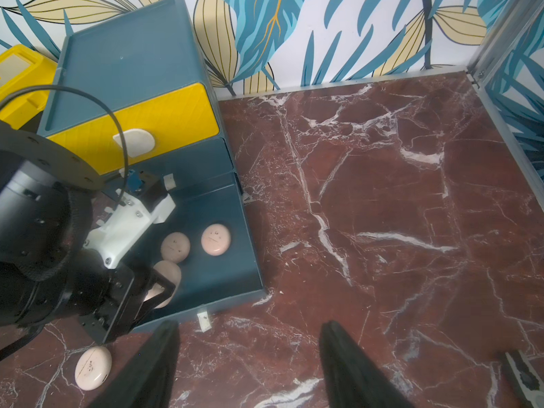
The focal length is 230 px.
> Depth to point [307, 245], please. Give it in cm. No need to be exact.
Roughly 38 cm from the viewpoint.
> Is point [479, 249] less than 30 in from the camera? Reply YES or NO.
YES.
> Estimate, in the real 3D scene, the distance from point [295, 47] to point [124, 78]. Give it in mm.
Estimated: 373 mm.
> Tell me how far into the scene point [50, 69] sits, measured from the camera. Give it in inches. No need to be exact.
15 in, roughly.
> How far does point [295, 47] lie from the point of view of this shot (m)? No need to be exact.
Roughly 0.49 m.
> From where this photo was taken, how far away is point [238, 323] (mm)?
Maybe 332 mm.
